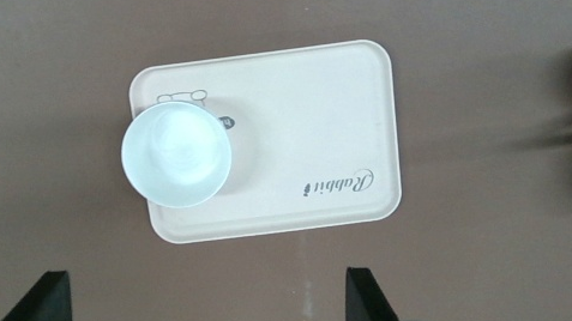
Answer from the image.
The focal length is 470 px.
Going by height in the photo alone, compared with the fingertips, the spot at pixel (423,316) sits lower.
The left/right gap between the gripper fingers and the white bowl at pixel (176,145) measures 6.4 centimetres left.
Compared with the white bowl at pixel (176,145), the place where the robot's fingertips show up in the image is lower.
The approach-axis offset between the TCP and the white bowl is 37.7 centimetres.
